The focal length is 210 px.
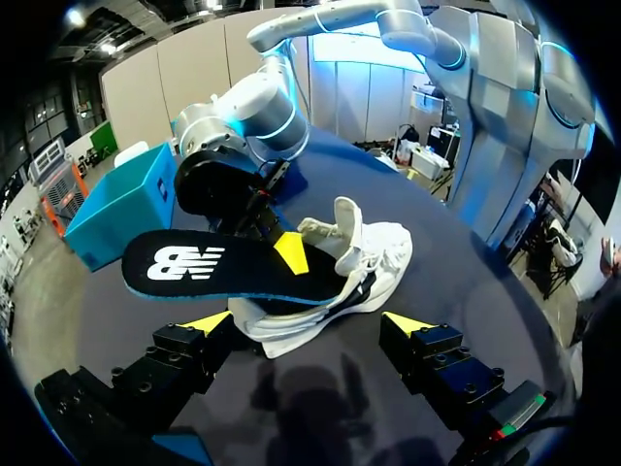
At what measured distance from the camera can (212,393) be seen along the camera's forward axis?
0.187 metres

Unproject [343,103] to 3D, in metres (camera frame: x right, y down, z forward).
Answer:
(0.417, -1.587, 2.020)

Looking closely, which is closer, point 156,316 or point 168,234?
point 168,234

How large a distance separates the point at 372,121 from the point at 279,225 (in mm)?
2738

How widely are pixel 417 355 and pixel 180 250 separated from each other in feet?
0.475

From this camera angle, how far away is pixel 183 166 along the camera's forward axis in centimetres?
16.7

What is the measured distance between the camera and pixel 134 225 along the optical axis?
0.332 m

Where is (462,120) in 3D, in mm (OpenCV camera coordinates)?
(546, -417, 484)

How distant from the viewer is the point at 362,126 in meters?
2.321

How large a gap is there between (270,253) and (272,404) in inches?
7.35

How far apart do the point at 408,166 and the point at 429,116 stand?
34.95 inches

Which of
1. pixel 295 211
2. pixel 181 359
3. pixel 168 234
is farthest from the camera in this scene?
pixel 295 211

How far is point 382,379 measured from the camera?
20.1 cm

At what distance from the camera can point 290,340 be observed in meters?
0.224

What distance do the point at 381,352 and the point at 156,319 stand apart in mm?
353

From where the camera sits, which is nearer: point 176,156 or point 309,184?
point 309,184

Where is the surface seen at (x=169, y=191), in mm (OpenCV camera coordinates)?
(-388, -129, 466)

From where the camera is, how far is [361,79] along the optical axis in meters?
1.813

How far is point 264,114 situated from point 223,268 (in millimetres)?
258

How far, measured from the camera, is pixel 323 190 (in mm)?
489

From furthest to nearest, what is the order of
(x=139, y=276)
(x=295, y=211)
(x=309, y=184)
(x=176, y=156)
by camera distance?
1. (x=176, y=156)
2. (x=309, y=184)
3. (x=295, y=211)
4. (x=139, y=276)

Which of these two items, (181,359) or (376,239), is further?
(376,239)

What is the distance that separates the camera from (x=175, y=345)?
57 millimetres
